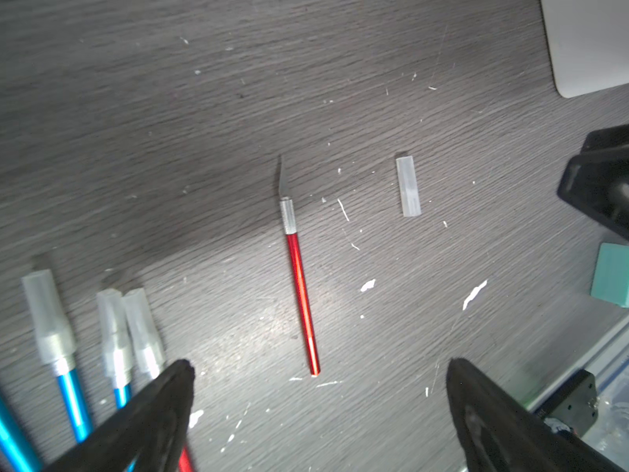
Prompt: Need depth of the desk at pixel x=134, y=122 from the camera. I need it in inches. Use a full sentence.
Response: The z-distance from the camera to the desk at pixel x=134, y=122 is 5.2 in.

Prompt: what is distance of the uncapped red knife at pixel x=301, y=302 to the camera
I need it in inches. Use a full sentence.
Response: Looking through the camera, the uncapped red knife at pixel x=301, y=302 is about 6.9 in away.

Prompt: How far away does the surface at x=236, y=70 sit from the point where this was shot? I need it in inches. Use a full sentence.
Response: The surface at x=236, y=70 has a depth from the camera of 5.7 in.

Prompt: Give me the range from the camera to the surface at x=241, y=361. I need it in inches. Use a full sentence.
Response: From where the picture was taken, the surface at x=241, y=361 is about 6.7 in away.

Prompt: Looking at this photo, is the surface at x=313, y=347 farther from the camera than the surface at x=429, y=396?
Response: No.

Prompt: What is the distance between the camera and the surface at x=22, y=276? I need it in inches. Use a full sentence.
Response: The depth of the surface at x=22, y=276 is 4.9 in.

